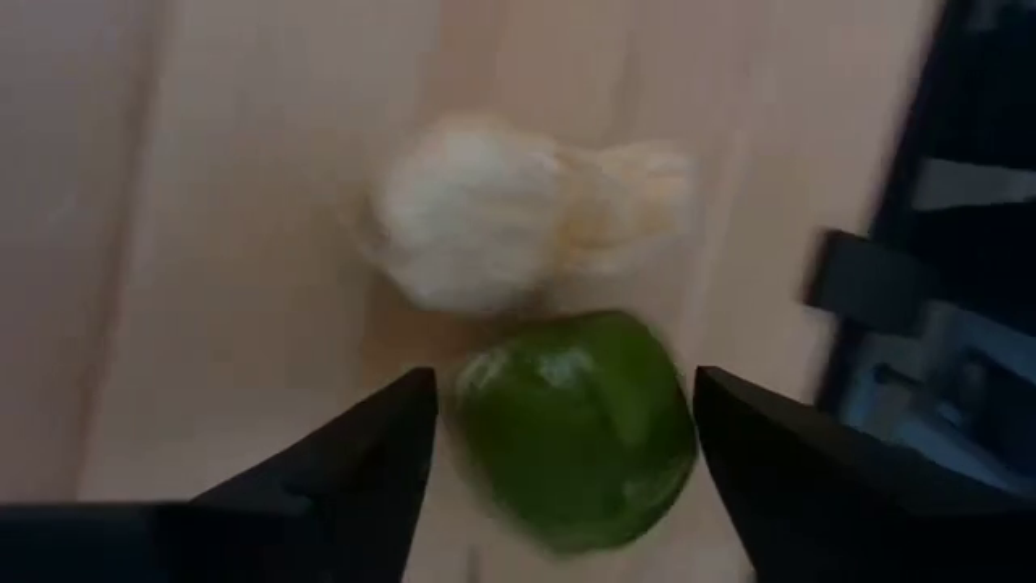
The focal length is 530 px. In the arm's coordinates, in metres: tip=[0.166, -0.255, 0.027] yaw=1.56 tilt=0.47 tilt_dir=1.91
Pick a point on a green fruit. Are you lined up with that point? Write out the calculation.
Green fruit: at (575, 421)
Where the gripper would land: (569, 388)
Offset right in the picture ≈ -0.007 m
Offset up in the picture ≈ 0.000 m
Picture right, in the arm's axes = (cos(yaw), sin(yaw)) = (cos(1.56), sin(1.56)) = (0.011, 1.000)
Picture up, in the arm's axes = (-sin(yaw), cos(yaw)) = (-1.000, 0.011)
Move = offset right · picture right + offset up · picture up = -0.007 · (0.011, 1.000) + 0.000 · (-1.000, 0.011) = (0.000, -0.007) m
New position = tip + move = (0.166, -0.255) + (0.000, -0.007) = (0.166, -0.262) m
Length of the move = √(0.000² + (-0.007)²) = 0.007 m
Lined up (within 0.02 m)? 0.007 < 0.02, so yes
